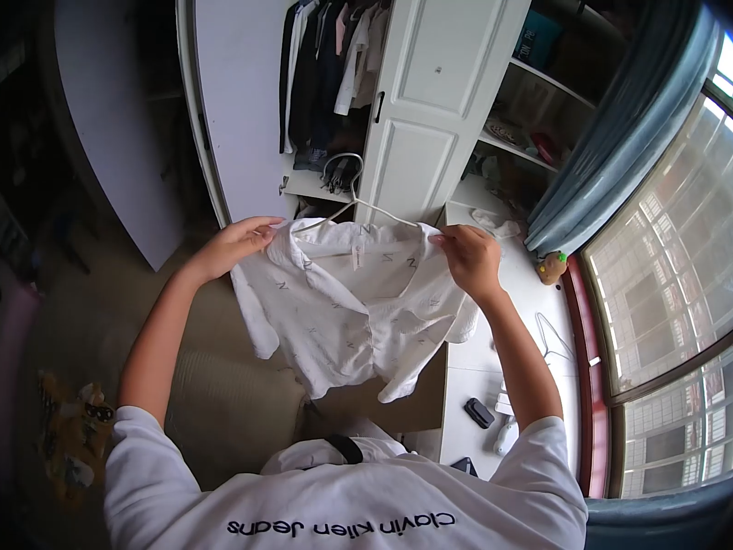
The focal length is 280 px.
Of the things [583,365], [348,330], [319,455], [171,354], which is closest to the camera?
[171,354]

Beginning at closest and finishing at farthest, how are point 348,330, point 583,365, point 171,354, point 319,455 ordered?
1. point 171,354
2. point 319,455
3. point 348,330
4. point 583,365

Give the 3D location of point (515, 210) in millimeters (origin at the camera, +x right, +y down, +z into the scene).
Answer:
(771, -333, 1291)

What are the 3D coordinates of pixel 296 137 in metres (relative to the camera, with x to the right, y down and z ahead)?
(-0.307, -0.601, 1.098)

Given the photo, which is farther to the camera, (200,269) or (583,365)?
(583,365)

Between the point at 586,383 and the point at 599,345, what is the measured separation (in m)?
0.188

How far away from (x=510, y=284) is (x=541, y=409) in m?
0.901

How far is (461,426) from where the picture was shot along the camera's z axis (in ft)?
2.352

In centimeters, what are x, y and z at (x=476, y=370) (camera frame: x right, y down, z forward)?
(35.3, 30.6, 81.7)

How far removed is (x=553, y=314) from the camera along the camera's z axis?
1006 millimetres

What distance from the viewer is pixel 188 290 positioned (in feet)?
0.983

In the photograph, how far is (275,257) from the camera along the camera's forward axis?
15.07 inches

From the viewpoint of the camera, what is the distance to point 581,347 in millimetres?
877

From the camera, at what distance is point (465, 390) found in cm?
78.0

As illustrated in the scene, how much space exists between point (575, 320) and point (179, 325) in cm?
131.6

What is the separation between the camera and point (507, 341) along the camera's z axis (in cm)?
34.4

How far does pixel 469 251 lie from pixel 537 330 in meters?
0.880

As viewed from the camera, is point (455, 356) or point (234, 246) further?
point (455, 356)

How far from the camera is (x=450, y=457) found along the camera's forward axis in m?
0.672

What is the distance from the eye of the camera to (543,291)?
1079 millimetres

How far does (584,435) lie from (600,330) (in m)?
0.457

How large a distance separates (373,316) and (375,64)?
96.2cm
